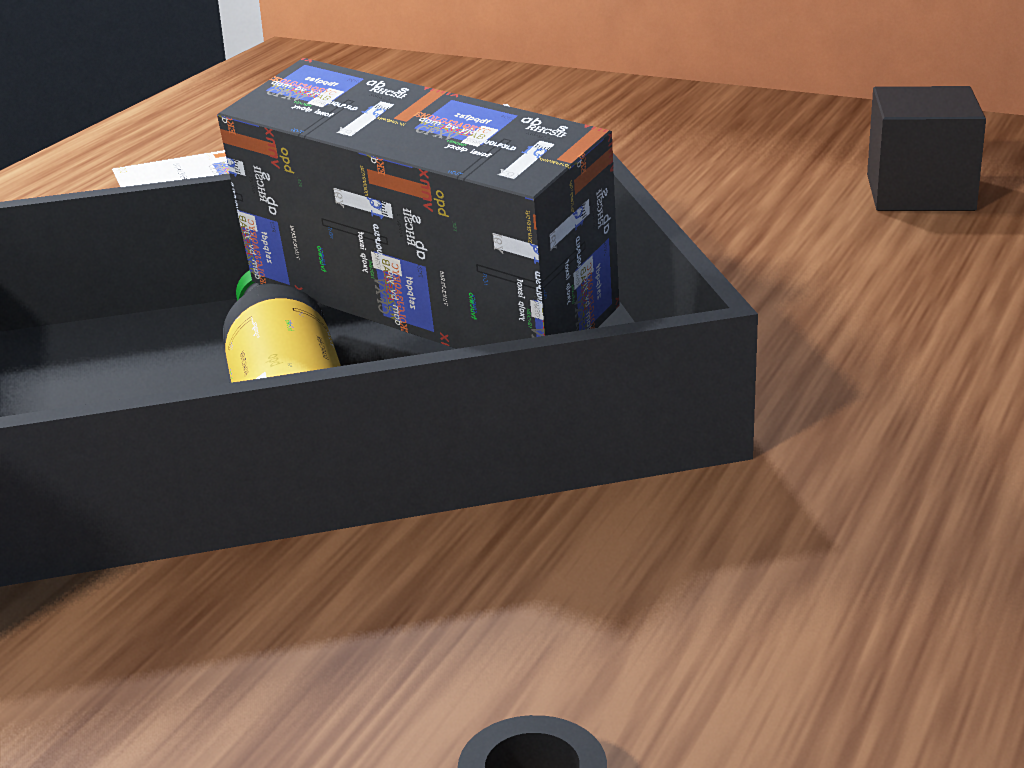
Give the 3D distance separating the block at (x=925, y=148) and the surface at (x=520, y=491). 40.3cm
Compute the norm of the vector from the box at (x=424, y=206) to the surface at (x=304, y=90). 10.6cm
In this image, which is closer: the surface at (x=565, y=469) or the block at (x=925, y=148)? the surface at (x=565, y=469)
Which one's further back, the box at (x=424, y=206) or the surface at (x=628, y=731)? the box at (x=424, y=206)
